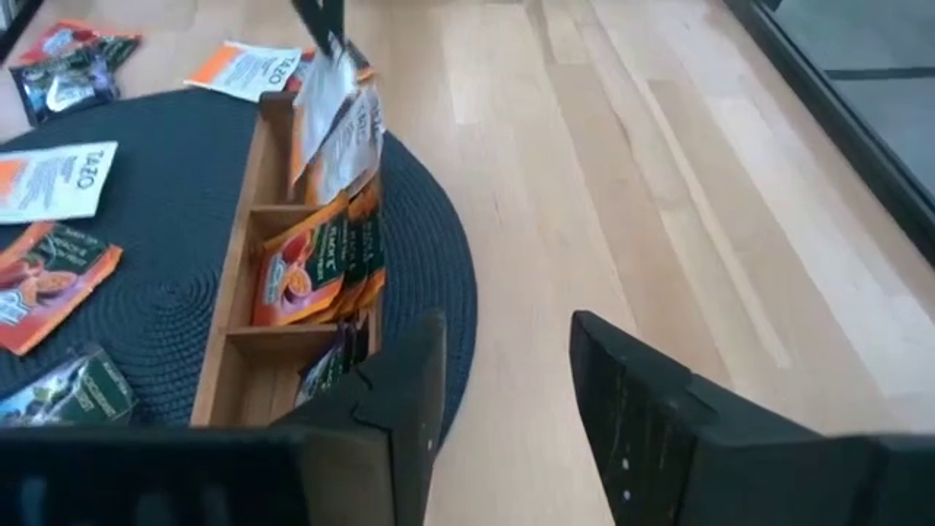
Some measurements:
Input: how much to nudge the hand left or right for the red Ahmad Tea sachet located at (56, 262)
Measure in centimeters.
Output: About 26.7 cm to the left.
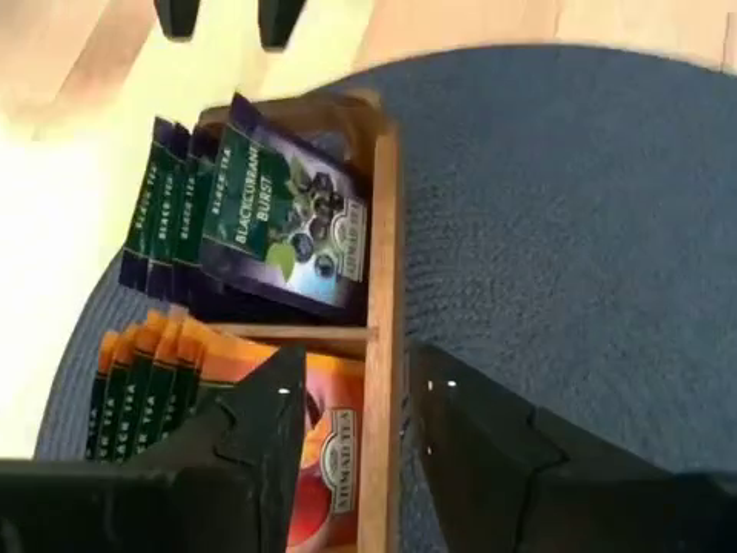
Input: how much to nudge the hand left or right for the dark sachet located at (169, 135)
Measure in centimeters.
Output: About 5.7 cm to the left.
